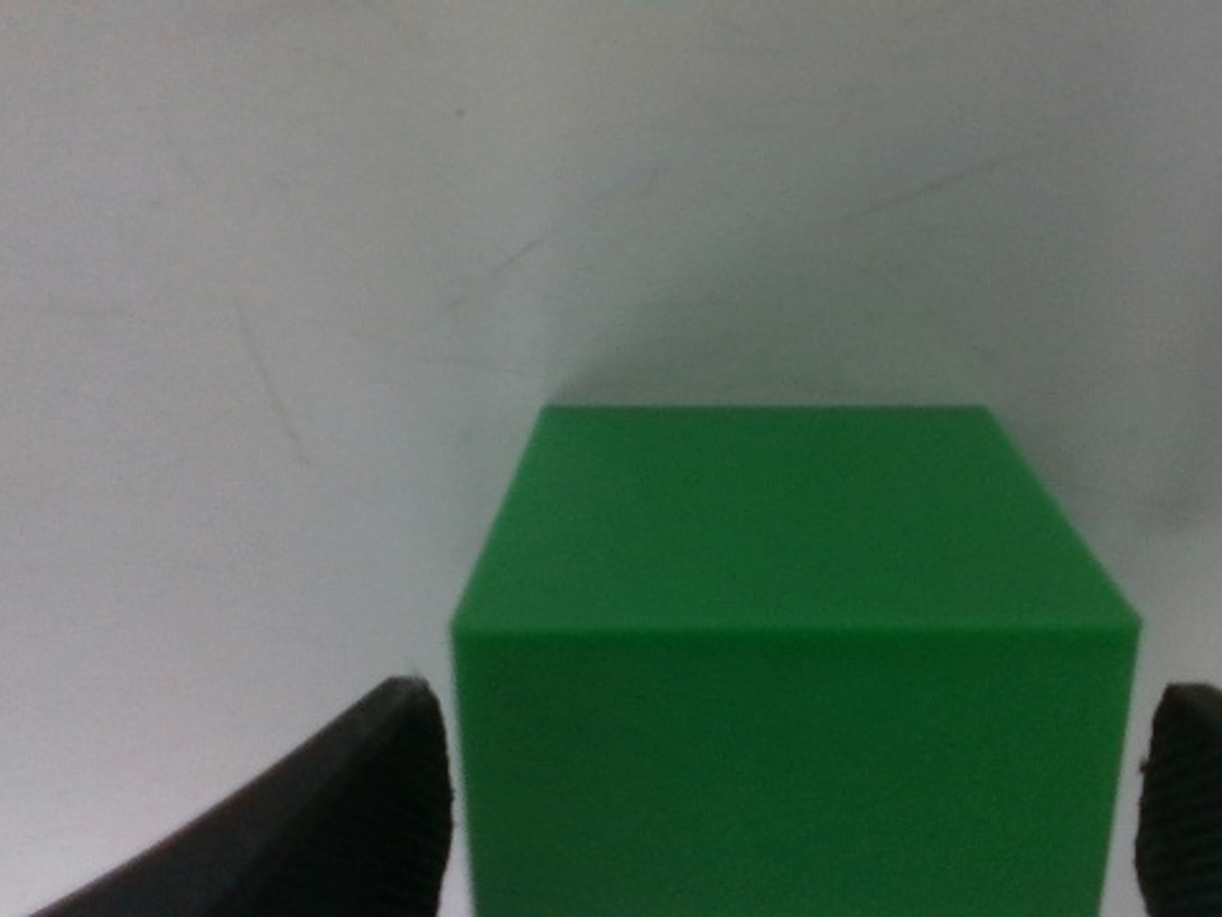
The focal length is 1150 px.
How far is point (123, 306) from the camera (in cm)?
13.1
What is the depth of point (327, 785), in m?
0.09
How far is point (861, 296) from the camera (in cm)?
13.2
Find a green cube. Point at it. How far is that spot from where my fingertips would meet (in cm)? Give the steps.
Where the fingertips would meet: at (790, 774), depth: about 11.9 cm
Green cube: at (795, 625), depth: about 9.7 cm
Ahead = object depth - fingertip depth = 9.7 - 11.9 = -2.2 cm
Right of the fingertips: about -0.1 cm
Down from the fingertips: about -1.9 cm
Distance = sqrt(ahead^2 + right^2 + down^2) = sqrt((-2.2)^2 + (-0.1)^2 + (-1.9)^2) = 2.9 cm
